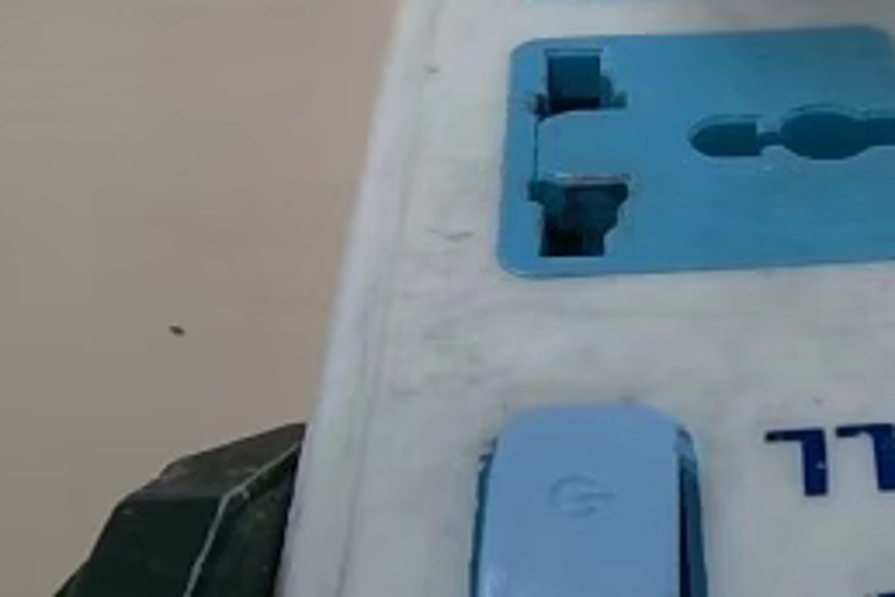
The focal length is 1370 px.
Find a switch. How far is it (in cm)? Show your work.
Pixel: (581, 546)
Endpoints: (480, 548), (685, 548)
Span in the image = 685 - 480 = 205 px
Physical span ≈ 1.0 cm
Depth = focal length * physical span / span in the image = 1370 * 1.0 / 205 = 6.7 cm
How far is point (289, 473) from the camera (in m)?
0.083
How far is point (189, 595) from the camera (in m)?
0.068
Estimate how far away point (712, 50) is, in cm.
11.2
